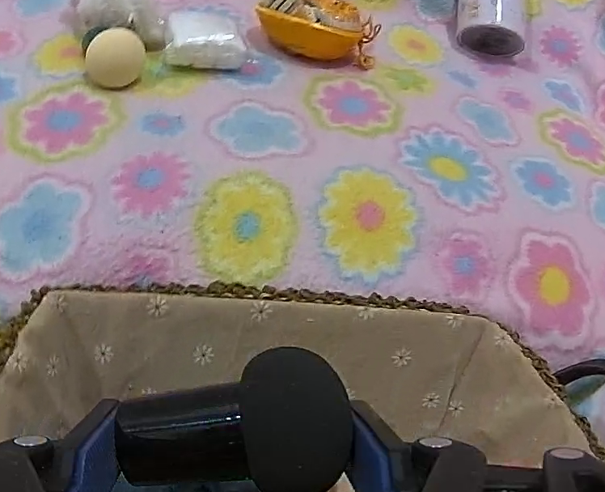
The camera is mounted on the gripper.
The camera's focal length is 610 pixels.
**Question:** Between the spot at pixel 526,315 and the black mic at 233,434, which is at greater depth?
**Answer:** the spot at pixel 526,315

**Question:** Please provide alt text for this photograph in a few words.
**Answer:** Gripper above a fabric-lined container on floral cloth

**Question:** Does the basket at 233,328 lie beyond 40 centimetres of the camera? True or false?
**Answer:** false

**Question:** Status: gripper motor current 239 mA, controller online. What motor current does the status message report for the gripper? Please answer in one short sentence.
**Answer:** The reported gripper motor current is 239 mA.

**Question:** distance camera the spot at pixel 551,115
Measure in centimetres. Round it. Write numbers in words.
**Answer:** forty-five centimetres

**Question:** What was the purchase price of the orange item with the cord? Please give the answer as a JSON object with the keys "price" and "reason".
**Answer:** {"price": null, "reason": "The purchase price cannot be determined from the photograph."}

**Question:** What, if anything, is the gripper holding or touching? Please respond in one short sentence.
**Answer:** The gripper is holding a black object with a glossy cylindrical body and a rounded matte end, resembling a microphone.

